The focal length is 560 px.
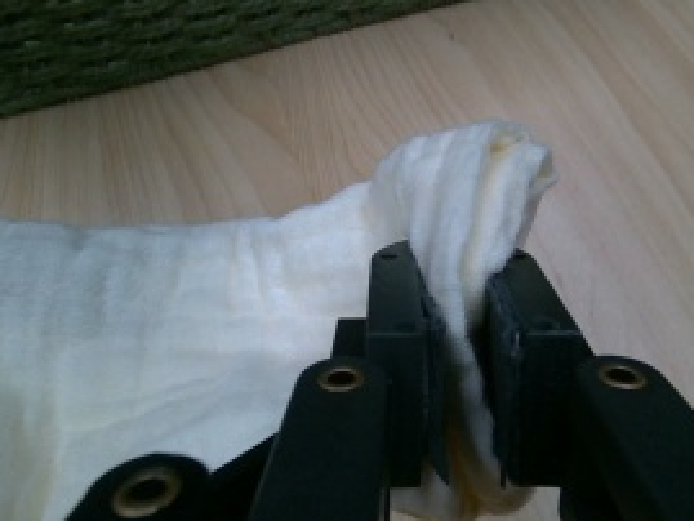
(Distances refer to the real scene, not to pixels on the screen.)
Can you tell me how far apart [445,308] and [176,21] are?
227mm

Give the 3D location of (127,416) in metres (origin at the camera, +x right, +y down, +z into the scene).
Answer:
(-0.047, 0.034, 0.126)

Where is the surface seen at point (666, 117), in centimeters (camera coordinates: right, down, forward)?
(14.7, -6.6, 24.3)

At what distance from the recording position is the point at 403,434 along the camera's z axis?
2.90 inches

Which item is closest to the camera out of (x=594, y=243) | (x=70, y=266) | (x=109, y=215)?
(x=70, y=266)

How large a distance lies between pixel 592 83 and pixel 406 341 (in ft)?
0.772

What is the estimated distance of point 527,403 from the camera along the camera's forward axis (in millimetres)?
72

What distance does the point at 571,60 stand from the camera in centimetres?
26.6

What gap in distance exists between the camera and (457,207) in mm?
93

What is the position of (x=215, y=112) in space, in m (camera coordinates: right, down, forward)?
(-0.062, -0.071, 0.272)

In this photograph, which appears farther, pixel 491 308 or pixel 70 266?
pixel 70 266

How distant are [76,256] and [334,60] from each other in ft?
0.556

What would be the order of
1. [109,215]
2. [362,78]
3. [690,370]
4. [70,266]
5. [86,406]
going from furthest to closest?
[362,78]
[109,215]
[690,370]
[70,266]
[86,406]

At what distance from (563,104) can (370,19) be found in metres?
0.108

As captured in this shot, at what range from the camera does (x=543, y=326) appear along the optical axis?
7.2 cm

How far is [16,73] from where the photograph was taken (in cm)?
26.3

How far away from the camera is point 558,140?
0.798ft

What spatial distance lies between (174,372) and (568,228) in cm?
16.3

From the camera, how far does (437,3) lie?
0.937 feet

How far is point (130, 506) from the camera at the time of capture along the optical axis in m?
0.057

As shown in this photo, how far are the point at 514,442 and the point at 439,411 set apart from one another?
0.012 metres

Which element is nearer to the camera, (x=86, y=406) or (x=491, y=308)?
(x=491, y=308)

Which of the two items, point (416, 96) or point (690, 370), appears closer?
point (690, 370)
